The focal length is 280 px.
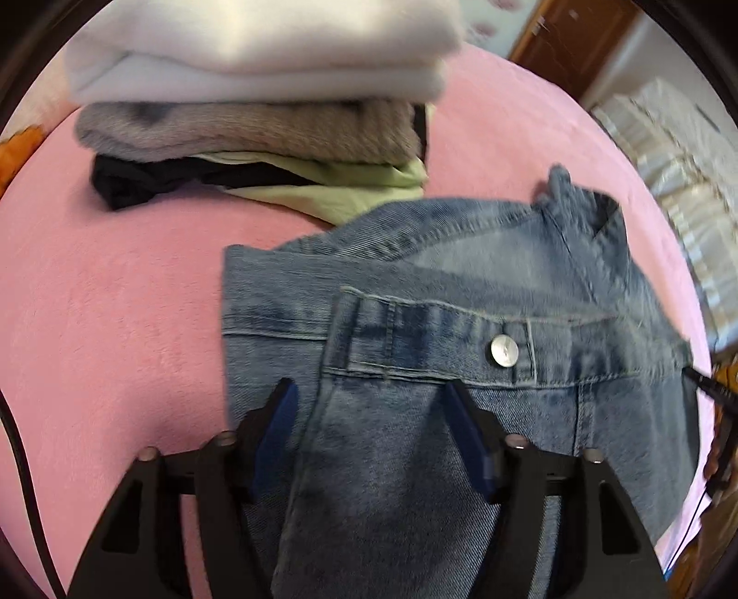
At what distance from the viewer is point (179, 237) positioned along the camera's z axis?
14.2 centimetres

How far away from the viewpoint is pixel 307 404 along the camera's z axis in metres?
0.11

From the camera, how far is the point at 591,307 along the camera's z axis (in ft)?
0.57

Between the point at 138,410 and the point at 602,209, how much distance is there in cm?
43.6

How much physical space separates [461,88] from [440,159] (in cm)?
27.6

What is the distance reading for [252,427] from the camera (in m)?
0.08

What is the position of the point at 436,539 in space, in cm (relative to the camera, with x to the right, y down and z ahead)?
(3.0, 10.0, 9.3)

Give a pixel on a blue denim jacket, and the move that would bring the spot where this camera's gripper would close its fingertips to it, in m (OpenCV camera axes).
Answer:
(485, 286), offset (0.065, -0.050, 0.018)

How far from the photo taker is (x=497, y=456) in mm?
68

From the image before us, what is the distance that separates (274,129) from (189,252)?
0.09m

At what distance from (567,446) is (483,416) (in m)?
0.09

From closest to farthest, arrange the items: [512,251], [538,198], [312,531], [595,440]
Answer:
[312,531] < [595,440] < [512,251] < [538,198]

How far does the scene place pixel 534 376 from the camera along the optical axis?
0.13 metres

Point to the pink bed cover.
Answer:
[115, 322]

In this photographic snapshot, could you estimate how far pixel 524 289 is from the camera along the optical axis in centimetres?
15.6

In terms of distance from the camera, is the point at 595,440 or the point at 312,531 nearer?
the point at 312,531

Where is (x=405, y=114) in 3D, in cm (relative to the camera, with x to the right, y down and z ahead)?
(2.2, -11.8, 13.7)

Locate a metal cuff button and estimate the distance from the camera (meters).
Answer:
(503,351), 0.131 meters

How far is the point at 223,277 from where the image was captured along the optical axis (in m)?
0.12

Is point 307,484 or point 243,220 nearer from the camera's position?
point 307,484
